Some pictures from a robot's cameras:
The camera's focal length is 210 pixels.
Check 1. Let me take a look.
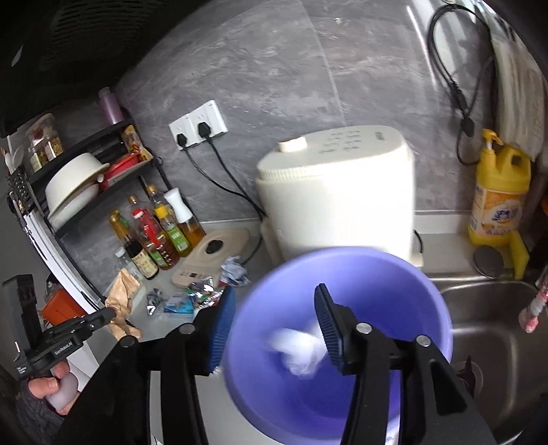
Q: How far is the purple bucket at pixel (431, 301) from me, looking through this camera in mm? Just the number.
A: 132
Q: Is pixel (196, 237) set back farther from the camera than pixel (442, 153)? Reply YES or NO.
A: YES
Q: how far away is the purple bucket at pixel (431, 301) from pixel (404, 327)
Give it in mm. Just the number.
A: 62
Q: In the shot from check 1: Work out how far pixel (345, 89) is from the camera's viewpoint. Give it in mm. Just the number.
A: 300
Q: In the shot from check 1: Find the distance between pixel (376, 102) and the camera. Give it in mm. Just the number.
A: 292
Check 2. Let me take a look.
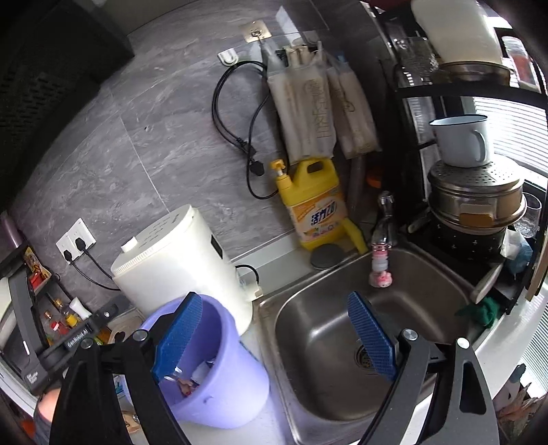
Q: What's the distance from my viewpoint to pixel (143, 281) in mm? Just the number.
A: 284
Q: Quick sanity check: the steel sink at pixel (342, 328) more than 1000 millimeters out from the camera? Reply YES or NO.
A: NO
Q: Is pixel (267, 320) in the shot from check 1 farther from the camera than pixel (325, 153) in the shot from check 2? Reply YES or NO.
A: NO
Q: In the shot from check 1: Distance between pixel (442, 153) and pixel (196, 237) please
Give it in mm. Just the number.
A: 697
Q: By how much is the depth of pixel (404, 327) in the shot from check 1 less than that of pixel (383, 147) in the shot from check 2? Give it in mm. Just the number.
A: 243
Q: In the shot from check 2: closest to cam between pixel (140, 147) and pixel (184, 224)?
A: pixel (184, 224)
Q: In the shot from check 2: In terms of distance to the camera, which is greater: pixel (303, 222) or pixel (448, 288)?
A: pixel (303, 222)
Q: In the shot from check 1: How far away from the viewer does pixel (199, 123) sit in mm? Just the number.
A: 441
